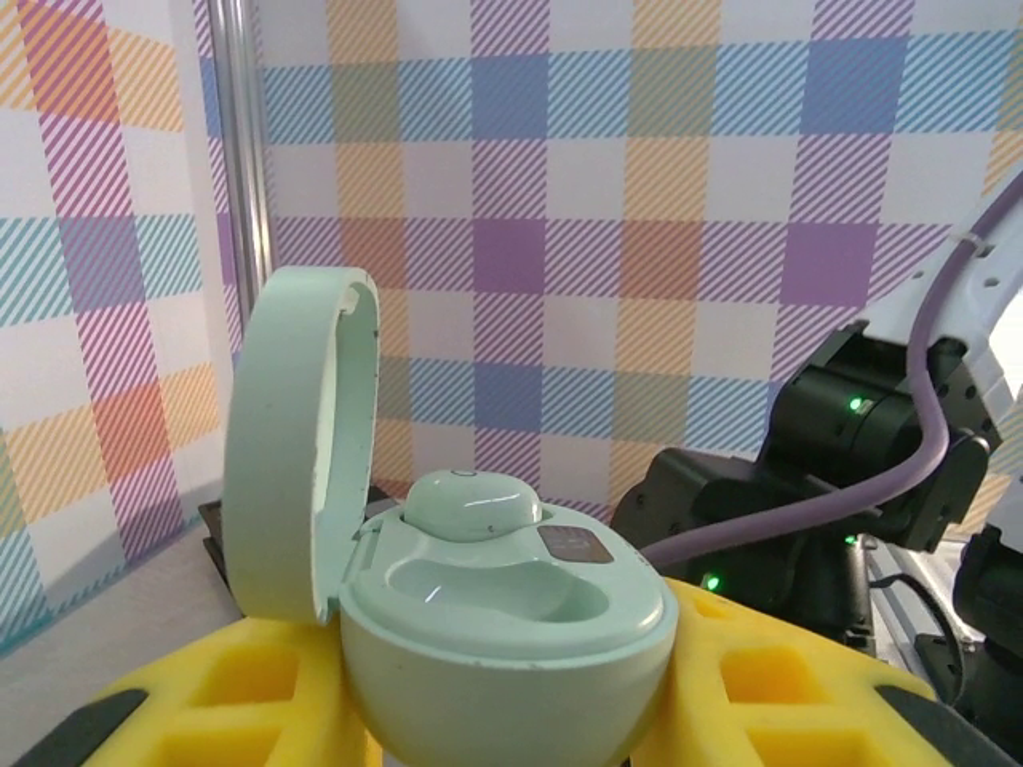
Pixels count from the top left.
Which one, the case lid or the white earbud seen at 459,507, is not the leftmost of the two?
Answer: the white earbud
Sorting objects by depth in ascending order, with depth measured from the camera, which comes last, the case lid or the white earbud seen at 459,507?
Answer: the white earbud
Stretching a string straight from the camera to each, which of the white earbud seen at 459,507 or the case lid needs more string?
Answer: the white earbud
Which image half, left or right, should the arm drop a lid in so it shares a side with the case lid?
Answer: left
